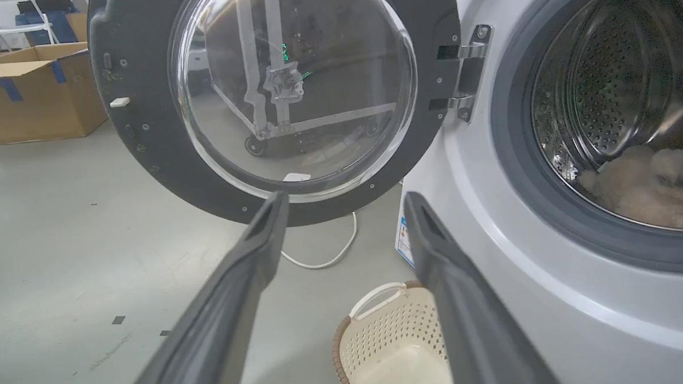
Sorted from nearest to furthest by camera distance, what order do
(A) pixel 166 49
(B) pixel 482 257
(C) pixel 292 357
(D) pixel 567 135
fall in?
(A) pixel 166 49 < (B) pixel 482 257 < (C) pixel 292 357 < (D) pixel 567 135

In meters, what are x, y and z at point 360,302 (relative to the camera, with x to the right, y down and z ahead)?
(0.030, 0.178, 0.472)

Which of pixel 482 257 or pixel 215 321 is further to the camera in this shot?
pixel 482 257

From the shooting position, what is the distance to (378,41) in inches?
12.41

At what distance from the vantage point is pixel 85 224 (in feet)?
2.887

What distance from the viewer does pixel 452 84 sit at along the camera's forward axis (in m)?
0.427

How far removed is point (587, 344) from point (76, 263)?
111.1 cm

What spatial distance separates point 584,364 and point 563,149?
44.6 cm

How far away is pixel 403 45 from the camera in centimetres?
31.1

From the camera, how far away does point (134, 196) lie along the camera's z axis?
39.82 inches

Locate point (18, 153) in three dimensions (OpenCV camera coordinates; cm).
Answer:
(-156.5, -18.4, 129.4)

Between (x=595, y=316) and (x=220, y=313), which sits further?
(x=595, y=316)

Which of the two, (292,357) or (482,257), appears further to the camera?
(292,357)

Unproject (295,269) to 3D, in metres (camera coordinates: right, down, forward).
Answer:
(-0.120, 0.199, 0.747)

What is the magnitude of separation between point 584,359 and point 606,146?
47.3 cm

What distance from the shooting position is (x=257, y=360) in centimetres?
55.9

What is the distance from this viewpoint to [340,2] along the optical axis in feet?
0.980

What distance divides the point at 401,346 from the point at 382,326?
0.081 metres

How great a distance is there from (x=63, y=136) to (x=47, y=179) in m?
0.433

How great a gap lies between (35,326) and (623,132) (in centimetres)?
133.1

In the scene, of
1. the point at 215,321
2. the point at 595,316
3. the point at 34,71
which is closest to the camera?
the point at 215,321

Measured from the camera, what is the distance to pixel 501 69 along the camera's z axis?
39.9cm

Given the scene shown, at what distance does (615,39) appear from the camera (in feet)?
1.802
